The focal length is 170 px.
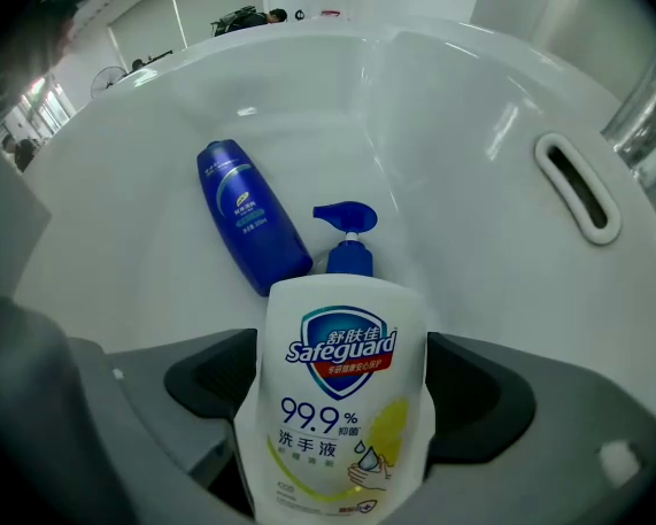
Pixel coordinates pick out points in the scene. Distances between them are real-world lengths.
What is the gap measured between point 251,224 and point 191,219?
0.313 feet

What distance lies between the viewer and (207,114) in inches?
6.92

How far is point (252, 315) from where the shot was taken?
0.408 feet

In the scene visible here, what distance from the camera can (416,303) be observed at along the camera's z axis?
0.092 metres

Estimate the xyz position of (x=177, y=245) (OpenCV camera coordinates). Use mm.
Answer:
(-145, -14, 139)

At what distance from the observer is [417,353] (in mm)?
83

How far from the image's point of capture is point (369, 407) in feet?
0.238

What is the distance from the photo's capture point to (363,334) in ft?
0.258

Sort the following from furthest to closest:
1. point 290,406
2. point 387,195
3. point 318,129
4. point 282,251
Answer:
point 318,129 → point 387,195 → point 282,251 → point 290,406

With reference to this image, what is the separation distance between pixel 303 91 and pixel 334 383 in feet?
1.032

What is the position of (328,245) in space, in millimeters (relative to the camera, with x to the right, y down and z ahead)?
(0, -14, 140)

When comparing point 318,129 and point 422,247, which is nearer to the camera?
point 422,247

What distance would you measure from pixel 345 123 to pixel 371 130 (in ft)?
0.133

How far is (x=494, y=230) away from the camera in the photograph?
2.81 inches

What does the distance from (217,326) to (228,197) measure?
0.100 m

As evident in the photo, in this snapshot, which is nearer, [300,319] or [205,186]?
[300,319]

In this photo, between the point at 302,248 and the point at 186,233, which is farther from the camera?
the point at 186,233

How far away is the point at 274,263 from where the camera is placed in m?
0.104

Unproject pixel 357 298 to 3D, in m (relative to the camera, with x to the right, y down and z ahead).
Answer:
(0.014, 0.017, 0.082)

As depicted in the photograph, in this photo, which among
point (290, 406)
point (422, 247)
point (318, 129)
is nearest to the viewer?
point (290, 406)

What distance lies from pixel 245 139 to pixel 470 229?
26.7 centimetres

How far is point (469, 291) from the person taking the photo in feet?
0.296
